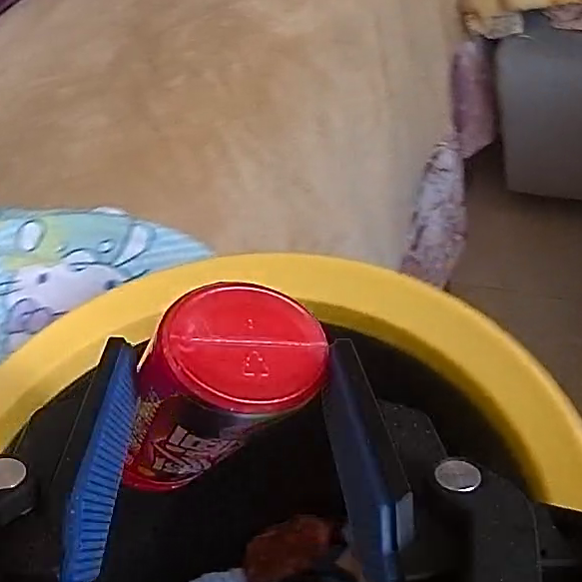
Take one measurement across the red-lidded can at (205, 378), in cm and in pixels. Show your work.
Actual size ≈ 2.8 cm
Opposite edges: (164, 316), (245, 438)
Apparent size = √((245 − 164)² + (438 − 316)²) = 146 px
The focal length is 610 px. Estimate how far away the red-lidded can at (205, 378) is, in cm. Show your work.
Depth = focal length × actual size / apparent size = 610 × 2.8 / 146 = 11.7 cm
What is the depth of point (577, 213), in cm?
67.4
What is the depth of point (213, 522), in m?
0.34
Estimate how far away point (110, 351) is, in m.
0.11
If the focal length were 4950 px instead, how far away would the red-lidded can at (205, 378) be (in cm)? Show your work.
Depth = focal length × actual size / apparent size = 4950 × 2.8 / 146 = 94.9 cm
